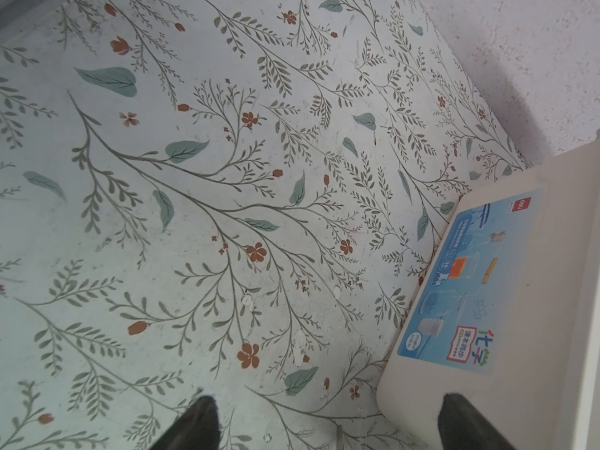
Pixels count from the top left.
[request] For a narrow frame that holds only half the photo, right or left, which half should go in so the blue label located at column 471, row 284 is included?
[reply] right
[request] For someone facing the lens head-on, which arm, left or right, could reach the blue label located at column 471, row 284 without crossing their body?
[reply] left
